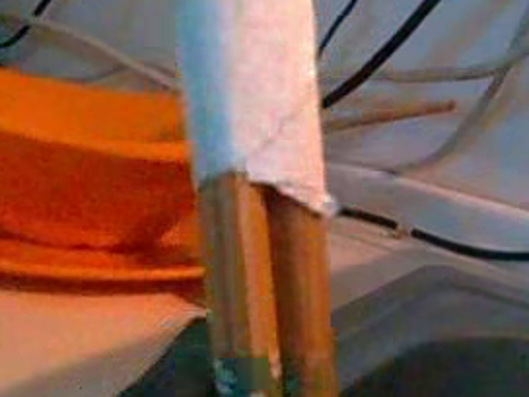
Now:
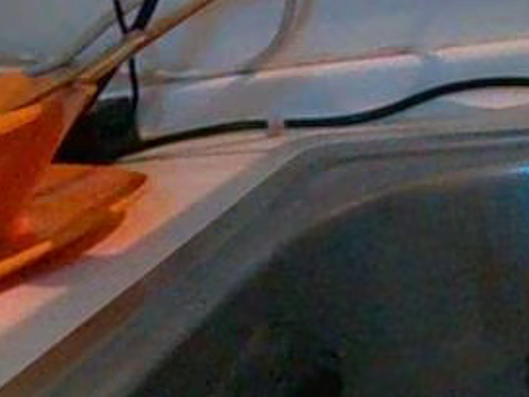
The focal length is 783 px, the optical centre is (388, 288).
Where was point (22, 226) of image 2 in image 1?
[166, 238]
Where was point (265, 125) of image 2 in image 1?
[393, 226]
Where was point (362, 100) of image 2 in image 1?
[487, 238]
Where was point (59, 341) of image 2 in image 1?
hidden
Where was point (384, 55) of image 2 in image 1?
[521, 207]
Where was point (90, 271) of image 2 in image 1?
hidden
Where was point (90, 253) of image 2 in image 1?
hidden
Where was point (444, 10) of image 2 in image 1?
out of view
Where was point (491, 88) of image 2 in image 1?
out of view
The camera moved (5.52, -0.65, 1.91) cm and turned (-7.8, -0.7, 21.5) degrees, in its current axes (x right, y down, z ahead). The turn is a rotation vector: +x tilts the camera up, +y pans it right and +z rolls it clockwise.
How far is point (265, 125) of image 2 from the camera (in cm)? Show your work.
Match in image 1: (393, 226)
Lens distortion: small
Corrected for the turn = (393, 226) rotated by (7.8, 0.7, -21.5) degrees = (359, 120)
Shift in x = 359 - 265 = 94 px
Pixels from centre = 359 - 388 = -29 px
Depth = (focal length * move right - pixels from centre * move ahead) / shift = (783 * 5.52 - (-29) * 1.91) / 94 = (4322.16 - (-55.39)) / 94 = 4377.55 / 94 = 46.6 cm
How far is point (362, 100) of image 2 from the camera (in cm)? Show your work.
Match in image 1: (487, 238)
Lens distortion: small
Corrected for the turn = (487, 238) rotated by (7.8, 0.7, -21.5) degrees = (453, 96)
Shift in x = 453 - 362 = 91 px
Pixels from centre = 453 - 388 = 65 px
Depth = (focal length * move right - pixels from centre * move ahead) / shift = (783 * 5.52 - 65 * 1.91) / 91 = (4322.16 - 124.15) / 91 = 4198.01 / 91 = 46.1 cm
